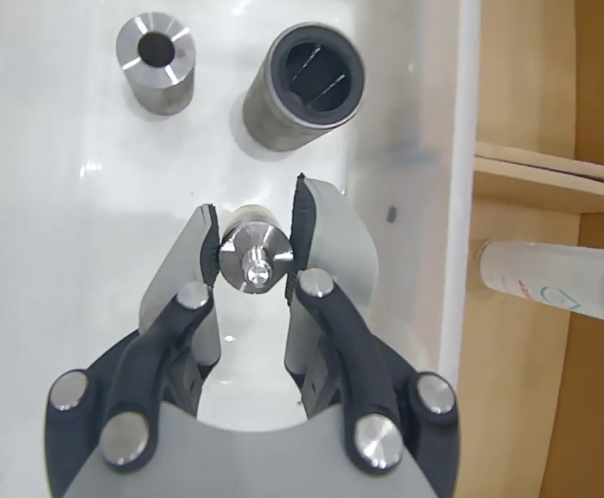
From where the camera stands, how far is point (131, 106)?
7.47 inches

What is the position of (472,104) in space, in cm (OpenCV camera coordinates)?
(7.5, -6.3, 14.7)

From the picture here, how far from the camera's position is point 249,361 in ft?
0.77

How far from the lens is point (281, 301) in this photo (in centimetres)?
23.5

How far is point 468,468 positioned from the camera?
0.973 feet

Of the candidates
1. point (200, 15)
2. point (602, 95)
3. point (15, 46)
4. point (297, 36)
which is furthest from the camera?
point (602, 95)

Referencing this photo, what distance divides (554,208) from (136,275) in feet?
1.06

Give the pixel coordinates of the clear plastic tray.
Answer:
(24, 300)

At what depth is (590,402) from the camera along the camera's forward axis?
29.6 centimetres

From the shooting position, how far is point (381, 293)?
0.20 metres

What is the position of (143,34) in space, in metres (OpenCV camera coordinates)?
(-0.077, -0.102, 0.143)

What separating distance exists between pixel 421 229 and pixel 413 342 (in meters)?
0.06

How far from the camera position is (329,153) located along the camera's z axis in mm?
232

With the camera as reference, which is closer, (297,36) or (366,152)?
(297,36)

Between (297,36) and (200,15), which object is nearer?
(297,36)

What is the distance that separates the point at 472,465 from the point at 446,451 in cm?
28.9

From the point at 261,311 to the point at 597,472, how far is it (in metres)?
0.30

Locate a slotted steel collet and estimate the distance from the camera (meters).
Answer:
(157, 62), 0.157 meters

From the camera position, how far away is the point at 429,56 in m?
0.16

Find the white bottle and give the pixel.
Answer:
(573,279)

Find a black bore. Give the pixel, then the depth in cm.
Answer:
(306, 83), 17.8 cm
